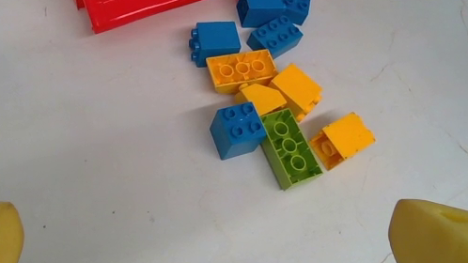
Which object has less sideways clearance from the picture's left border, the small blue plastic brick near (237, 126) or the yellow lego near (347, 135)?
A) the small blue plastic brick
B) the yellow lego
A
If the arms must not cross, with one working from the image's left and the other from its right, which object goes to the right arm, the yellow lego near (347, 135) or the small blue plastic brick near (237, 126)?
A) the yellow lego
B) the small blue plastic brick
A
